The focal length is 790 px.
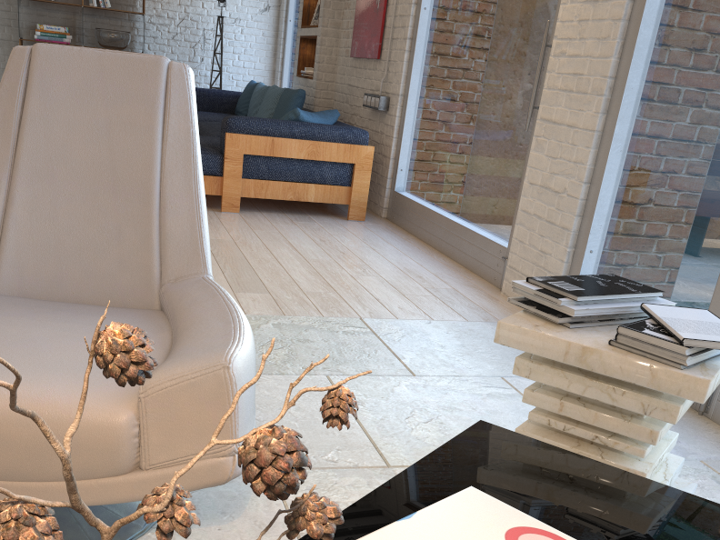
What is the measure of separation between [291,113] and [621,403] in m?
4.38

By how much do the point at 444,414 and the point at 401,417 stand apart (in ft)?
0.54

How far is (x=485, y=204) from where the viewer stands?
4857 millimetres

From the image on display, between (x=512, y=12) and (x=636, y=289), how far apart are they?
117 inches

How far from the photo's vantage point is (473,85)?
5.12m

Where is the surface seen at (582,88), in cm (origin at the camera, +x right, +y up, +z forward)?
(100, 80, 382)

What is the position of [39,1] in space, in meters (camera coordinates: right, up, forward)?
(-3.52, 2.91, 9.15)

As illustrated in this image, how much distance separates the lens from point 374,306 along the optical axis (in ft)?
12.5

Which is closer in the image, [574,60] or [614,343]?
[614,343]

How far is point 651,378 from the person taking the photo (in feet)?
5.83

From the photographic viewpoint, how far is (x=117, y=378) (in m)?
0.41

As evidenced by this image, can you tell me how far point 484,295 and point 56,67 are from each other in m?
2.72

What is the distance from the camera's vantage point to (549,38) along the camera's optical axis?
4321 mm

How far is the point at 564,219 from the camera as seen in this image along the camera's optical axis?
12.7ft

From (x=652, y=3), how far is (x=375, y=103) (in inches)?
118

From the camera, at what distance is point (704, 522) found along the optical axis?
1406 mm

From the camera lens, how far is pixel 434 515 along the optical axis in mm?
1193

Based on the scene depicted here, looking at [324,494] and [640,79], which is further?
[640,79]

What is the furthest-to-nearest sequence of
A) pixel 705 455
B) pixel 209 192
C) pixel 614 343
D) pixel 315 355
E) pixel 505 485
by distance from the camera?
pixel 209 192
pixel 315 355
pixel 705 455
pixel 614 343
pixel 505 485

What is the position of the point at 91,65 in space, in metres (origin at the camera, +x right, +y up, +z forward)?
(-0.67, 0.50, 2.05)

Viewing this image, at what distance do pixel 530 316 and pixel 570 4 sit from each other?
2.42m

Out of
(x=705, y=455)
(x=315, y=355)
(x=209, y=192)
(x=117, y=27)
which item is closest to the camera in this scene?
(x=705, y=455)

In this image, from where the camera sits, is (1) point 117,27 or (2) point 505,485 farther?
(1) point 117,27
